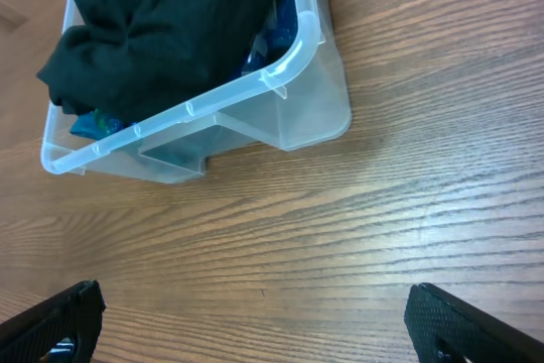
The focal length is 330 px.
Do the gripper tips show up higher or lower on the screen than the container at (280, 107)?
Lower.

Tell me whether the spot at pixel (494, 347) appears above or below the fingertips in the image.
Below.

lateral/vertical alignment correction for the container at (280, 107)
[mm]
18mm to the right, 21mm up.

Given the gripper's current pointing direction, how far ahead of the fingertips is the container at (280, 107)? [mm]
165mm.

